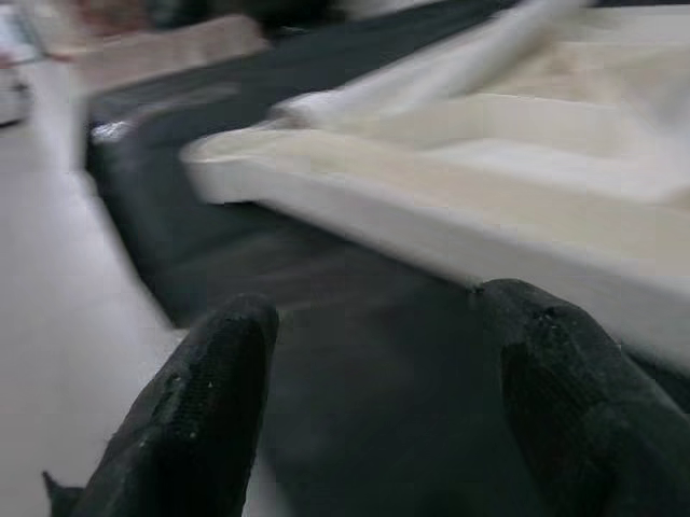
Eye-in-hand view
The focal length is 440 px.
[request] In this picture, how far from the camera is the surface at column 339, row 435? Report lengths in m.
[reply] 0.137 m.
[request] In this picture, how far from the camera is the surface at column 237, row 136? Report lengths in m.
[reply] 0.272 m.
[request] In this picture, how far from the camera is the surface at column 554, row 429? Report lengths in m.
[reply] 0.067 m.
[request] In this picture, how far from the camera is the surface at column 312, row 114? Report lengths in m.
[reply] 0.280 m.
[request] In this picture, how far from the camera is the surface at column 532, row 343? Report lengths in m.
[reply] 0.073 m.
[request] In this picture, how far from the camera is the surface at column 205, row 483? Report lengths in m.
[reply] 0.064 m.
